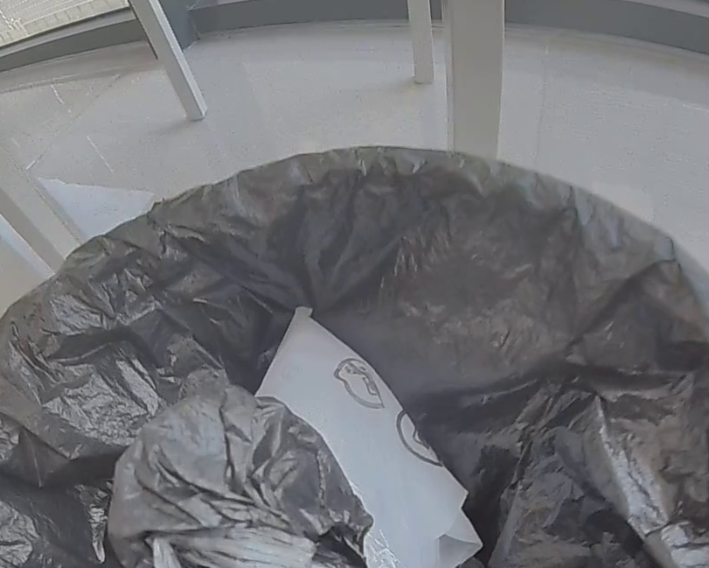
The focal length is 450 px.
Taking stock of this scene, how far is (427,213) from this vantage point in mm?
140

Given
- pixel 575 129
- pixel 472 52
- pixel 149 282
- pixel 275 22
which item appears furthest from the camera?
pixel 275 22

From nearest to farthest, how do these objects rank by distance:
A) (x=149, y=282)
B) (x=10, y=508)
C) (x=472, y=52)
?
(x=10, y=508)
(x=149, y=282)
(x=472, y=52)

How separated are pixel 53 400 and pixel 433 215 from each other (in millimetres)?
132

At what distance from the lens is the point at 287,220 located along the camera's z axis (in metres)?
0.152

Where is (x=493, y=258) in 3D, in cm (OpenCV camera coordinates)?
(4.1, -0.8, 13.7)

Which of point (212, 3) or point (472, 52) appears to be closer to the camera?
point (472, 52)

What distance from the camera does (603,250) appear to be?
11.4 cm

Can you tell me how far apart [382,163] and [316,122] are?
476mm

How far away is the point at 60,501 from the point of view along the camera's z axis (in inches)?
4.57

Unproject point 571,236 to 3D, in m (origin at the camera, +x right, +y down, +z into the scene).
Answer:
(0.057, -0.013, 0.119)

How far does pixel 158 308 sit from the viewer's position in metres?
0.149

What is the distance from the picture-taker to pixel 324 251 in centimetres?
15.9

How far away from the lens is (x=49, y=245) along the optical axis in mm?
319

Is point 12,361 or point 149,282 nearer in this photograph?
point 12,361

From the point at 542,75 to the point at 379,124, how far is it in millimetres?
231

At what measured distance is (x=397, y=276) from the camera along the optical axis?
0.519 ft

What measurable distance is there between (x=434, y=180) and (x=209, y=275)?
83 mm

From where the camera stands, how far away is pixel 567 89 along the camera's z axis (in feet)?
1.796

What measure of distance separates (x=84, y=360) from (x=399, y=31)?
732 mm

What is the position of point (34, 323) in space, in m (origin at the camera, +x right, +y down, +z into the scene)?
(-0.099, 0.011, 0.118)

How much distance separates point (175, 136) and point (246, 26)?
0.341 meters

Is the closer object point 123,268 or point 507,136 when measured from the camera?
point 123,268
